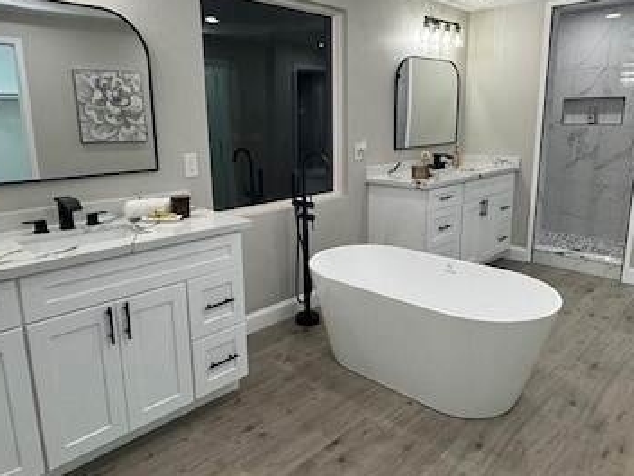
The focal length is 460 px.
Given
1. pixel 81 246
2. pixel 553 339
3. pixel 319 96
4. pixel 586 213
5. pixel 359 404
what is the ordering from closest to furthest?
pixel 81 246
pixel 359 404
pixel 553 339
pixel 319 96
pixel 586 213

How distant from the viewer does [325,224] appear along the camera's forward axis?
345cm

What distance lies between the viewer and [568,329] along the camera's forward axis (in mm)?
3107

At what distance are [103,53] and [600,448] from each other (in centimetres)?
288

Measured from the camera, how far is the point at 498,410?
7.30ft

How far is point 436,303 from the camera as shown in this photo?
284 centimetres

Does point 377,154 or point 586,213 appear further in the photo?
point 586,213

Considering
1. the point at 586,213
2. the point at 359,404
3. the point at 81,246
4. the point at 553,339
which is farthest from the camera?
the point at 586,213

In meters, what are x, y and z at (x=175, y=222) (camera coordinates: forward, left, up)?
(2.18, 0.67, 0.08)

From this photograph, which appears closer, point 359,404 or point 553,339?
point 359,404

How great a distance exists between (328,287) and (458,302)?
0.84 metres

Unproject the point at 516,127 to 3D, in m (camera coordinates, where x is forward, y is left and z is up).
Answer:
(4.26, -1.88, 1.05)

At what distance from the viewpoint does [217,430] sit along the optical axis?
2.17 metres

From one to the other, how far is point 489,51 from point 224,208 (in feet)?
9.92

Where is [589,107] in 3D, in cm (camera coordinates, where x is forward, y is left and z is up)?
(419, -254, 122)

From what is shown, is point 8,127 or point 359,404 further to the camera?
point 359,404

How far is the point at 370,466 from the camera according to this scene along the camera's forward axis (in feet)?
6.38

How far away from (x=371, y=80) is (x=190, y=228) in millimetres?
2119

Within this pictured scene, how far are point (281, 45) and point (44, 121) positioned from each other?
2.20m

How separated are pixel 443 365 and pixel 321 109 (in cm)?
216

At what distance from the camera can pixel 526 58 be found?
4.06m

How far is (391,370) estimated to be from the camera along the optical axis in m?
2.43

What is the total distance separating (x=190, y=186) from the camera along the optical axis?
102 inches
